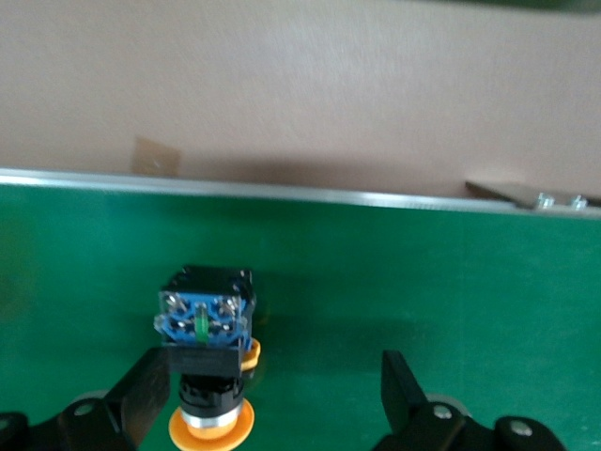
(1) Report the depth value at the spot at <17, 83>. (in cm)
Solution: Approximately 21.1 cm.
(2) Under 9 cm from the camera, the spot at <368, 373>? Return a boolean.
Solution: false
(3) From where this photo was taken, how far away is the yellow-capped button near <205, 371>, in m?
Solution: 0.150 m or so.
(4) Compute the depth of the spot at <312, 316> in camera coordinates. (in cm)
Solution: It's 17.0 cm away.
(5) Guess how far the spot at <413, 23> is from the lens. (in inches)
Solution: Roughly 7.7 in.
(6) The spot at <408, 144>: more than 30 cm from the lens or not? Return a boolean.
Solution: false
